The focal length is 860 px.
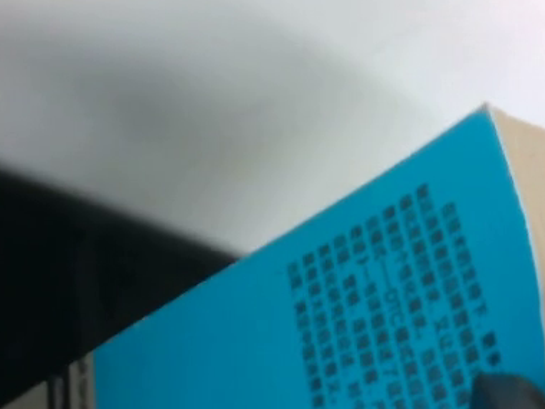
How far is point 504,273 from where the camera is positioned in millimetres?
109

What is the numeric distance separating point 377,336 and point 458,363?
0.01 meters

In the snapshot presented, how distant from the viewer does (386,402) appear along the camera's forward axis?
0.12 metres

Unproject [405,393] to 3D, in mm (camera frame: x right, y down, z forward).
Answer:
(18, 25, 115)

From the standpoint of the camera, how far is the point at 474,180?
0.12 metres

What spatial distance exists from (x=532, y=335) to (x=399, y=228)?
0.03m

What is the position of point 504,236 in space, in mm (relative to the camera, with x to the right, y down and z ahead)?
(30, 4, 111)

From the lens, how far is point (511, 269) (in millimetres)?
109

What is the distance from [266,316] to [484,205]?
0.04m

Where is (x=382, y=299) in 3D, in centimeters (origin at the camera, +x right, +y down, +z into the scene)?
(1.5, 1.3, 12.1)

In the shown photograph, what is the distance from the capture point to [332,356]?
12.4 cm

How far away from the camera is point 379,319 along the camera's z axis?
120mm

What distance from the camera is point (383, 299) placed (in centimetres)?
12.1

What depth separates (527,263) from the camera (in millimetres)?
108

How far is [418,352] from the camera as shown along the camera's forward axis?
115 millimetres
